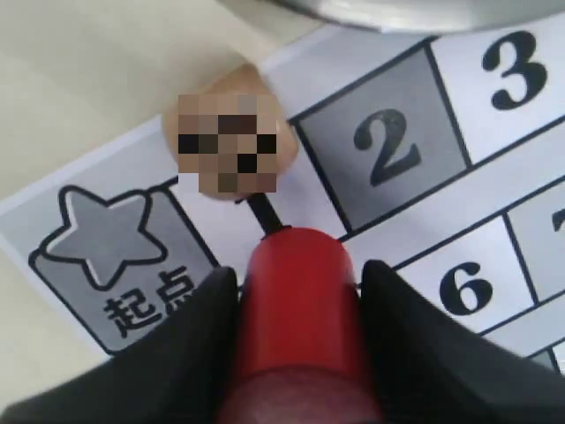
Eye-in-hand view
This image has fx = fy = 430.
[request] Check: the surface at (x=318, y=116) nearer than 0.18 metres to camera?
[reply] Yes
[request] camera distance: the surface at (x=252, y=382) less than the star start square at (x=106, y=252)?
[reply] Yes
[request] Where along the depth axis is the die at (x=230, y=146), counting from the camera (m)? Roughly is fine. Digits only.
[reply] 0.11
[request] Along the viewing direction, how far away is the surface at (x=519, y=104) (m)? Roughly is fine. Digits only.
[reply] 0.14
